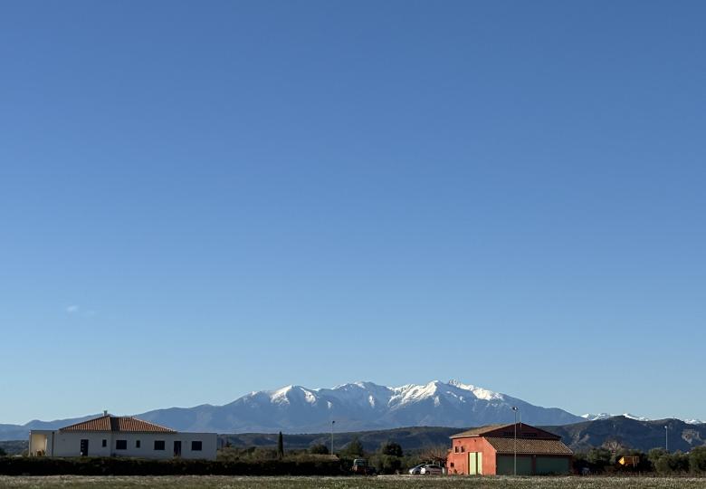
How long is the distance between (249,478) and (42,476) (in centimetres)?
1504

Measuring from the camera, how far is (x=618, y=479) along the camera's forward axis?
78.9 m

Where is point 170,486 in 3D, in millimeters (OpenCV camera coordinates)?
(-10609, 14084, 62938)

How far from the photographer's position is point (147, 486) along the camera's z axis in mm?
63375

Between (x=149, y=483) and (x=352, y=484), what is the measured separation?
12.8m

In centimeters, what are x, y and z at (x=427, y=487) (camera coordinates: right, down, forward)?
(443, 1440, 6412)

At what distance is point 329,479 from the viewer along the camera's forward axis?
77.2 metres

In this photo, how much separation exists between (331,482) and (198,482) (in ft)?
28.9

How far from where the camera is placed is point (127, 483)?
6806 cm

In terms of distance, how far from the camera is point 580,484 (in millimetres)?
71688

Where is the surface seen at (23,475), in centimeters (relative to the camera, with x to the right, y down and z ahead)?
(-2421, 1702, 7962)

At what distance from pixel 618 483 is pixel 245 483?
24665mm

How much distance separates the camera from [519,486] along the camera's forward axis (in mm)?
66312

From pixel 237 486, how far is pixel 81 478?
16.8m

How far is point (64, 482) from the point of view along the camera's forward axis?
6844 cm

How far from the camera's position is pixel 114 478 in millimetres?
76500

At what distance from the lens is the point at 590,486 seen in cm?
6738
